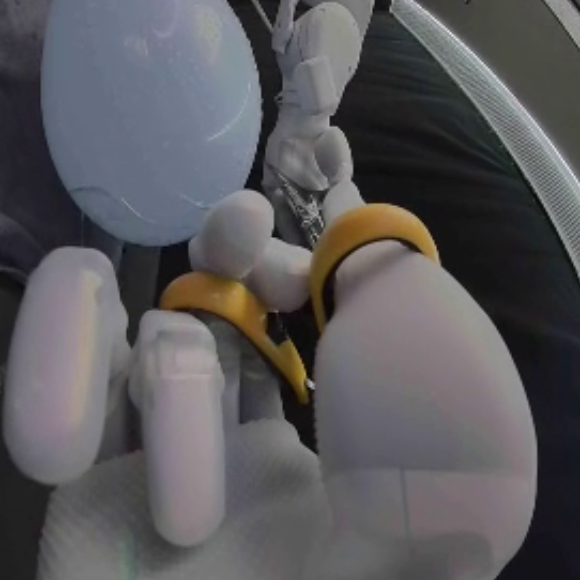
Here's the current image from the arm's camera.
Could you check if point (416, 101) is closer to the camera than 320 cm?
yes
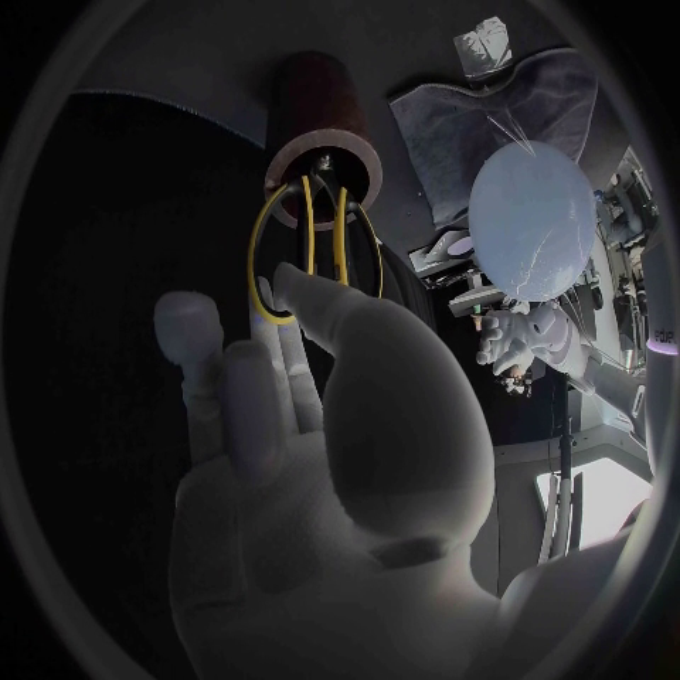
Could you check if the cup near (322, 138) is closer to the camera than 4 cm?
no
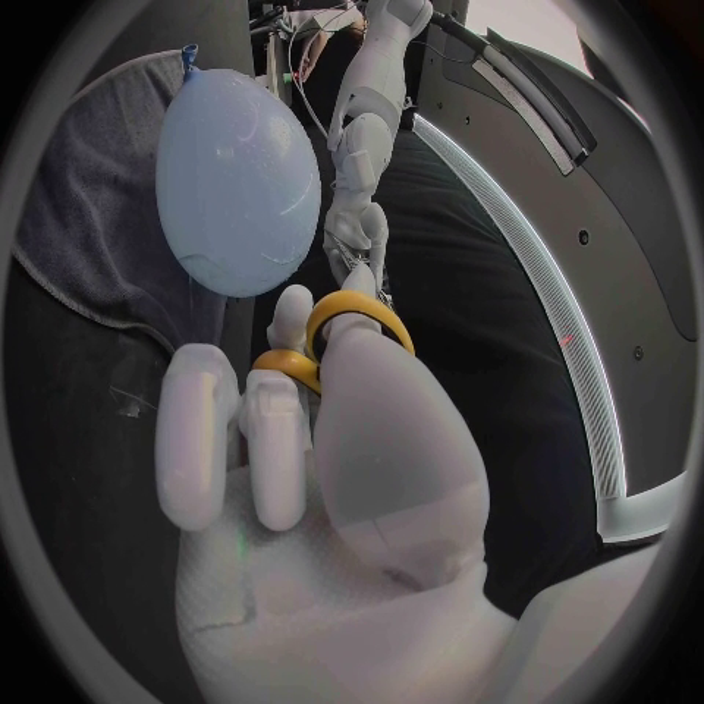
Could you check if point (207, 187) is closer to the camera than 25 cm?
yes
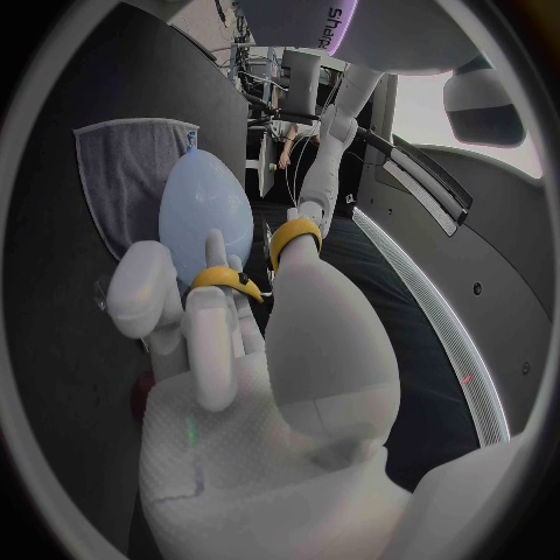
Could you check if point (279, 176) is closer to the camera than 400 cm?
yes
